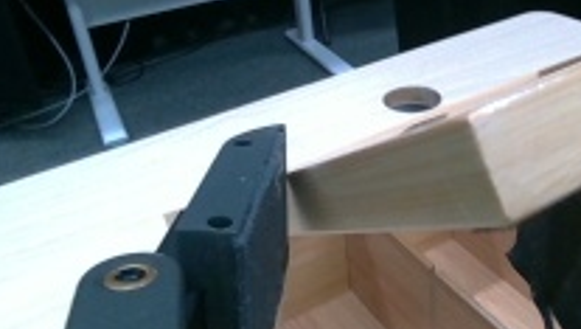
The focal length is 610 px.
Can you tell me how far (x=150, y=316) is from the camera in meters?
0.07

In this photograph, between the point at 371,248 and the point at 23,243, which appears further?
the point at 23,243

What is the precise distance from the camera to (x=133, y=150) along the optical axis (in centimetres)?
50.2

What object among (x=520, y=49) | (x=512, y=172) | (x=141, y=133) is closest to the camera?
(x=512, y=172)

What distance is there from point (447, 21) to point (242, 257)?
65.52 inches

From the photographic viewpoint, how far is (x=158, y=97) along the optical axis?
206.3cm

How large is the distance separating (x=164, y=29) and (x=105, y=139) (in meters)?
0.70

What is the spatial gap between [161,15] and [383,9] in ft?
2.98

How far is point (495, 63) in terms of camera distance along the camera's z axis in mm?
563

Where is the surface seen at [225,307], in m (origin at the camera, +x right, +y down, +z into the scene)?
(-0.008, 0.018, 0.077)

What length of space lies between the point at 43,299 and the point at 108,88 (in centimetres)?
168.8

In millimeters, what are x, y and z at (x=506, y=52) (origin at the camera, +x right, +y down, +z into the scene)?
(214, -111, 581)

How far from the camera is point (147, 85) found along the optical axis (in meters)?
2.15

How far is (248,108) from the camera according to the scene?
541 mm

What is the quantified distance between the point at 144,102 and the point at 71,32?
33.1 cm

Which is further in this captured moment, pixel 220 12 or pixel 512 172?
pixel 220 12

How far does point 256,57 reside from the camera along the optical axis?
225.3cm

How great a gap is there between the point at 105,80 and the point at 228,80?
1.407ft

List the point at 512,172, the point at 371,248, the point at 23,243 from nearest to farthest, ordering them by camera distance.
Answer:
the point at 512,172 < the point at 371,248 < the point at 23,243

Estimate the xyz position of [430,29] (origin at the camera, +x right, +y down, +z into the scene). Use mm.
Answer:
(406, -388, 1713)

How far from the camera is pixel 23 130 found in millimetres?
1958

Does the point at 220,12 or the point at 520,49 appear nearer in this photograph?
the point at 520,49

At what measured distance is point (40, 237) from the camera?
0.42m
